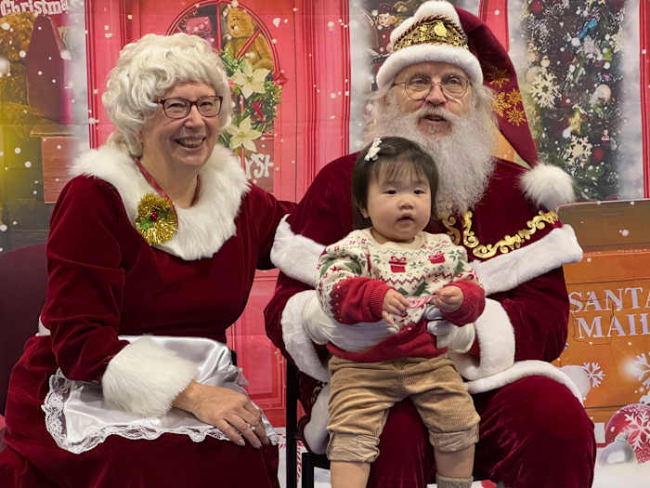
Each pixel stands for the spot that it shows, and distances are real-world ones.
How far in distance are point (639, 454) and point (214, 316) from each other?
2320 mm

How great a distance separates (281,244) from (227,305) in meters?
0.27

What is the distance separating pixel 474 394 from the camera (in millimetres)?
2350

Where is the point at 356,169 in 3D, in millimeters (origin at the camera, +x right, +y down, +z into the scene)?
(89, -214, 2264)

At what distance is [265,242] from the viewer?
8.87ft

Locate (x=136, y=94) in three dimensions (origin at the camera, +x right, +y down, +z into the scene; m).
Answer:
(-0.57, -0.45, 2.36)

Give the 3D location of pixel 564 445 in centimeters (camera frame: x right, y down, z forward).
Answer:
(65, 55, 214)

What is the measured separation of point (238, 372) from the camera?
253cm

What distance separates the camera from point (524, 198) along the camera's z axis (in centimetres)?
258

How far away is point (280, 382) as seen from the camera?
141 inches

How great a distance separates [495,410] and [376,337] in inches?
18.4

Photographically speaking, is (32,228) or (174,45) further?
(32,228)

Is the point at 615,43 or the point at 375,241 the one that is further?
the point at 615,43

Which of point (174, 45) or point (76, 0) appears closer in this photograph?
point (174, 45)

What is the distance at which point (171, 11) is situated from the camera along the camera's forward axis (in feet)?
11.3

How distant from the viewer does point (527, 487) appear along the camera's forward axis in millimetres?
2178

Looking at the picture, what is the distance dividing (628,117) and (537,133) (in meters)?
0.44

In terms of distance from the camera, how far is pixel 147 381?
2.17 metres

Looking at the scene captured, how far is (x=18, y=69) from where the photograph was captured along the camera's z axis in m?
3.38

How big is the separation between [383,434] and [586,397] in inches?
74.0

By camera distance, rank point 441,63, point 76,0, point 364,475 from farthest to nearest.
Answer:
point 76,0
point 441,63
point 364,475

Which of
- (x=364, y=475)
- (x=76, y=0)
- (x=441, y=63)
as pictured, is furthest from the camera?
(x=76, y=0)

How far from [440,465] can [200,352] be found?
814 millimetres
